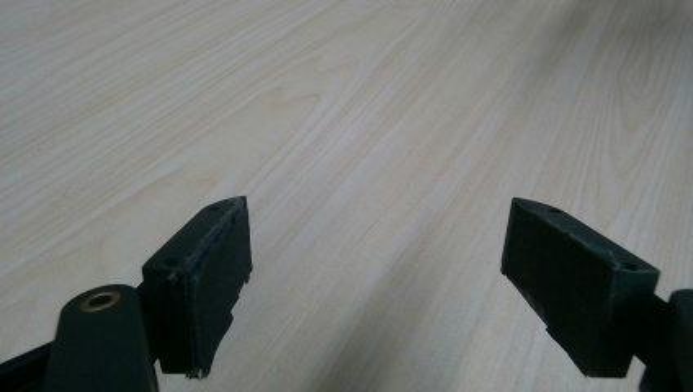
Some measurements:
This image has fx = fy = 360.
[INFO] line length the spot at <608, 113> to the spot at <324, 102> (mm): 182
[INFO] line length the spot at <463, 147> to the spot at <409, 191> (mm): 47
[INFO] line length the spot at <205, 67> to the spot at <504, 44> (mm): 209
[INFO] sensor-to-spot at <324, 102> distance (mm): 210
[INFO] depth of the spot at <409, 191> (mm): 180
